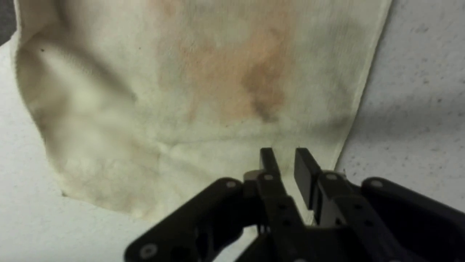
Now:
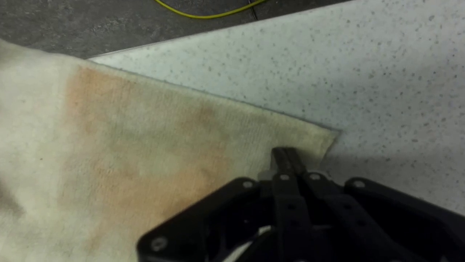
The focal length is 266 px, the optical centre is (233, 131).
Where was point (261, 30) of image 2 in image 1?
out of view
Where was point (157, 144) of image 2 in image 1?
[227, 12]
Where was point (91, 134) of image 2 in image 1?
[172, 15]
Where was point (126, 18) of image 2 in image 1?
out of view
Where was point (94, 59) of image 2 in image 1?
out of view
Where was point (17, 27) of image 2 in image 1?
out of view
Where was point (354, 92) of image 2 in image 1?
out of view
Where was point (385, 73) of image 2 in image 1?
out of view
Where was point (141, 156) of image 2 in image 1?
[215, 28]
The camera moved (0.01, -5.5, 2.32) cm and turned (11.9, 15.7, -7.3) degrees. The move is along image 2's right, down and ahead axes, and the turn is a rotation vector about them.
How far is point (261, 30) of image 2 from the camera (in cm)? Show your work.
Same point in image 1: out of view, so can't triangulate
Depth by eye ≈ 15.1 cm
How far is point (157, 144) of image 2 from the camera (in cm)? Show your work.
Same point in image 1: (227, 12)
Lens distortion: small
Without the rotation = (227, 12) rotated by (-11.9, -15.7, 7.3) degrees = (166, 66)
Disparity in y = 66 - 144 = -78 px
Pixels from centre = 66 - 131 = -65 px
Depth = (focal length · move down - pixels from centre · move ahead) / disparity = (266 · (-5.5) - (-65) · 2.32) / (-78) = (-1463 - (-150.8)) / (-78) = -1312.2 / (-78) = 16.8 cm
